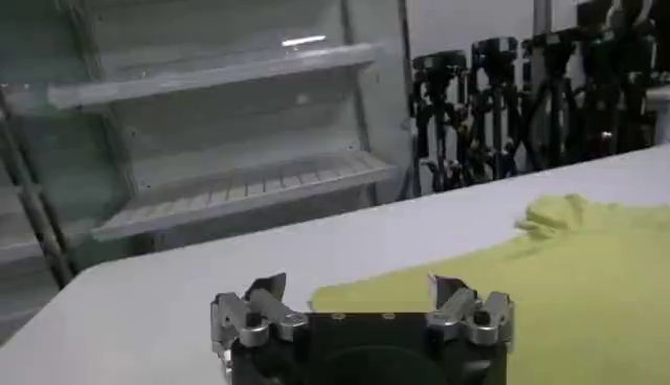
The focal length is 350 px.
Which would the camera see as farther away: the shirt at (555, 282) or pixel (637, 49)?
Pixel (637, 49) is deeper.
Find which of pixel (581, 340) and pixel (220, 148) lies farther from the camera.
Pixel (220, 148), I'd say.
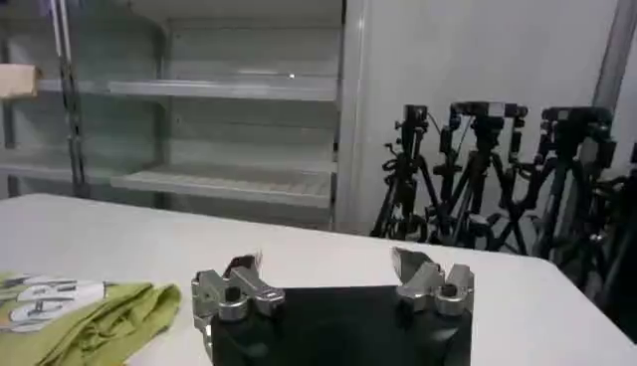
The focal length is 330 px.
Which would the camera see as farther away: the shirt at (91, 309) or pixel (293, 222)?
Pixel (293, 222) is deeper.
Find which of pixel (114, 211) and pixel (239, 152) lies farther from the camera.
Pixel (239, 152), I'd say.
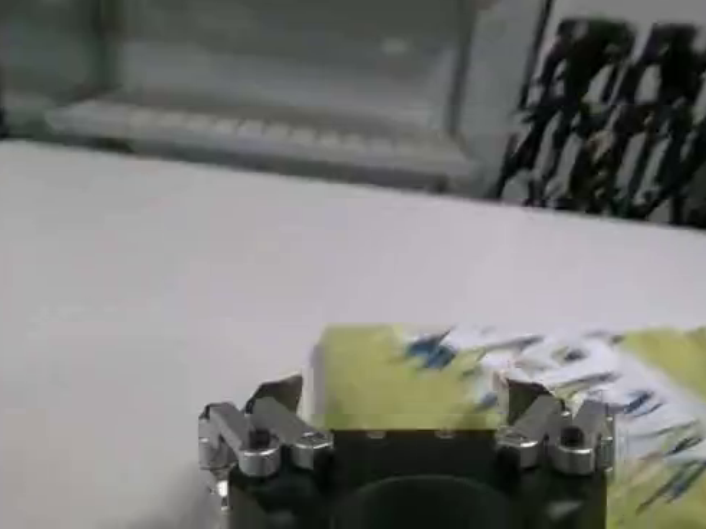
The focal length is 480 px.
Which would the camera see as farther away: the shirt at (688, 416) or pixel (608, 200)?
Pixel (608, 200) is deeper.
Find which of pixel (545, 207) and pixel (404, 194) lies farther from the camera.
Pixel (545, 207), I'd say.
